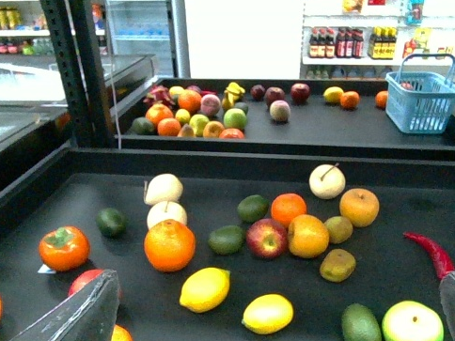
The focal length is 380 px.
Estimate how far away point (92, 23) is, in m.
0.940
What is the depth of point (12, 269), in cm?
72.5
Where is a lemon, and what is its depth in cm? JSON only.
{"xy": [205, 289], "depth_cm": 61.2}
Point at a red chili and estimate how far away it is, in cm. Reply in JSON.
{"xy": [441, 256], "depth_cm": 71.7}
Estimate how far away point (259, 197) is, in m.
0.874
